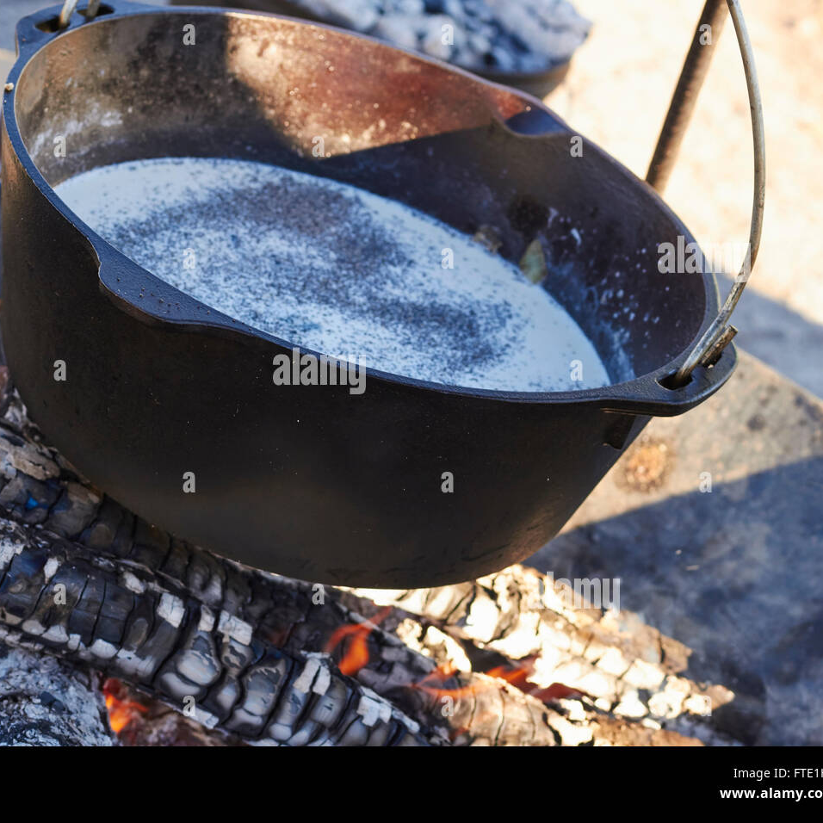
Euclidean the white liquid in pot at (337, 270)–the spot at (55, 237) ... 17 cm
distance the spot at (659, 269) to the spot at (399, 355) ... 12 cm
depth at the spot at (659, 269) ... 64 cm
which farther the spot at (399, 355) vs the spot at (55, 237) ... the spot at (399, 355)
